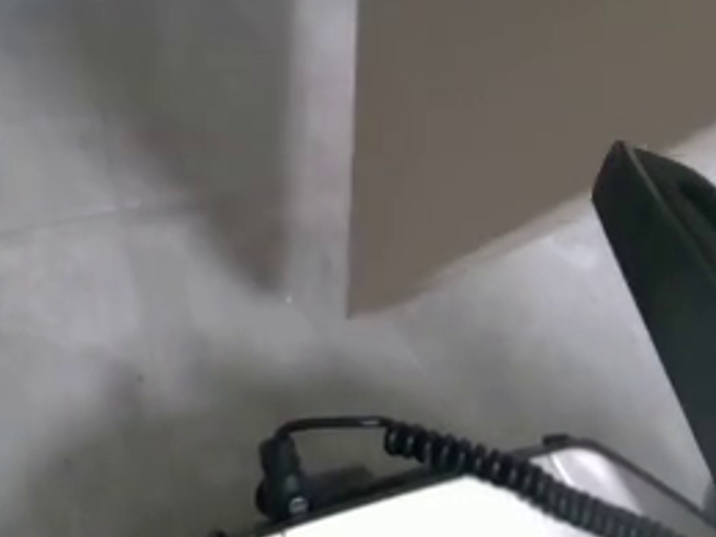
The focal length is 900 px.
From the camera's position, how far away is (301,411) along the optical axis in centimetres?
76.1

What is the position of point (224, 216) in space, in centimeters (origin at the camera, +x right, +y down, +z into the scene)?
(-11.7, -4.5, 76.6)

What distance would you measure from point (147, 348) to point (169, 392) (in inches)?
1.59

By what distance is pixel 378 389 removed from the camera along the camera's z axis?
0.789 meters

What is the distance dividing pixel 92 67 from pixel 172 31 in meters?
0.080

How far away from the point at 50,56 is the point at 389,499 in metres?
0.464

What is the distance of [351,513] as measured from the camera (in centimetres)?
52.4

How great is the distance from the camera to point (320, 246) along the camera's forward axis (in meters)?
0.793

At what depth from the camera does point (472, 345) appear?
32.57 inches

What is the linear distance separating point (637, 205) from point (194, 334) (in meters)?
0.642

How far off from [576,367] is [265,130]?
354 mm

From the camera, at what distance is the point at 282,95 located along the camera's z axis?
0.805 m

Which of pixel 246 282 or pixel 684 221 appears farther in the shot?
pixel 246 282

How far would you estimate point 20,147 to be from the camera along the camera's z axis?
71.2 centimetres

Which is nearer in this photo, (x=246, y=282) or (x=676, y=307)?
(x=676, y=307)

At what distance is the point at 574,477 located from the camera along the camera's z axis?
0.577m

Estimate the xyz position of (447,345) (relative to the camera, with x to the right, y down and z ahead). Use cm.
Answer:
(7.4, 6.7, 81.9)

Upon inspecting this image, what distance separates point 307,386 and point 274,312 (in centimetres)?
6.8

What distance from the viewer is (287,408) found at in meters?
0.757

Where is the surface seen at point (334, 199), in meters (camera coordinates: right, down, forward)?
(-0.024, -0.061, 0.803)

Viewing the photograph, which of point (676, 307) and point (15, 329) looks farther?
point (15, 329)
